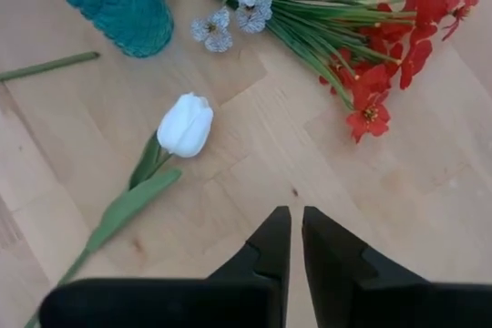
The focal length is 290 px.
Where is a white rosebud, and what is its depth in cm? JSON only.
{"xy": [187, 122], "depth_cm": 20.4}
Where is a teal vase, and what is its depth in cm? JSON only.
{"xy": [134, 22], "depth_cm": 19.9}
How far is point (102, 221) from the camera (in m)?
0.227
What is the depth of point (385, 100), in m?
0.236
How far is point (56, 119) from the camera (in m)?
0.238
